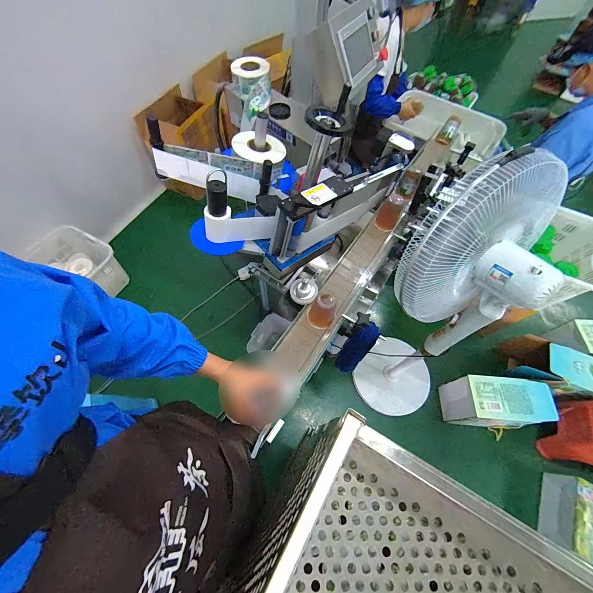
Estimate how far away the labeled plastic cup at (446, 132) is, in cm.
128.2
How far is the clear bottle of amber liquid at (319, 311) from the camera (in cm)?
80.4
